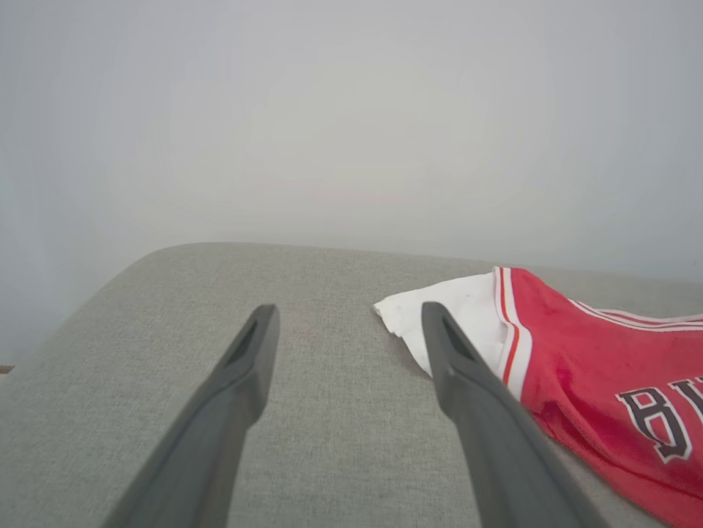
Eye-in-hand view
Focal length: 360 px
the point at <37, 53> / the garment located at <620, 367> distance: 82 centimeters
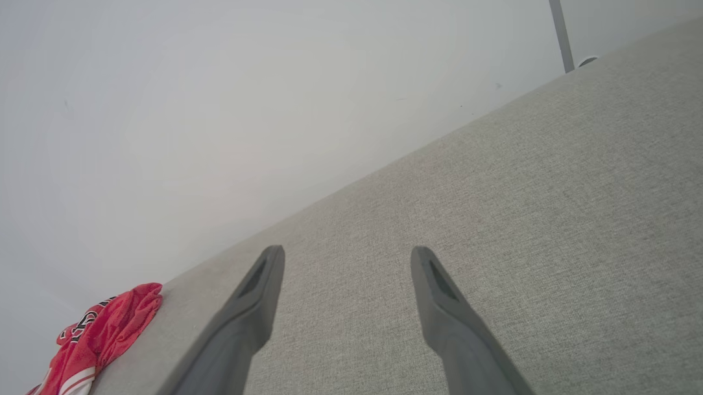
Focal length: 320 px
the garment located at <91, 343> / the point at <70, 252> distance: 49 centimeters
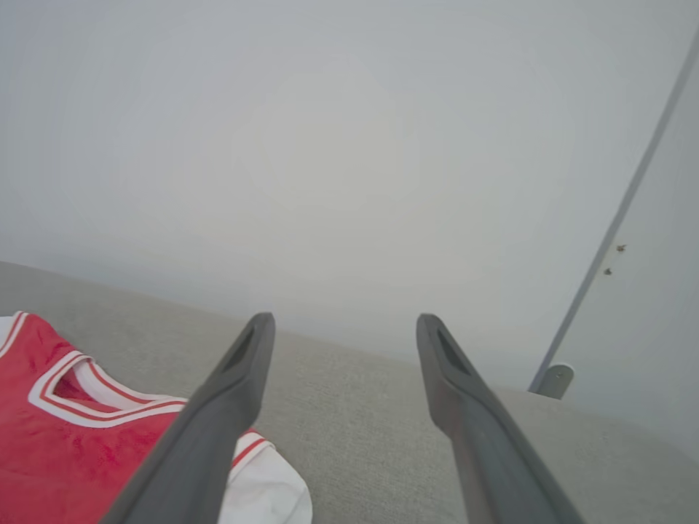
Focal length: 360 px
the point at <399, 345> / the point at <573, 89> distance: 41 centimeters
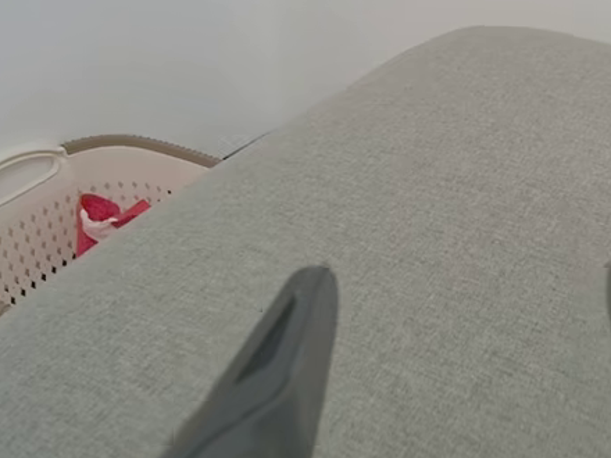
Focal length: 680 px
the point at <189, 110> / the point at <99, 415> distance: 67 centimeters
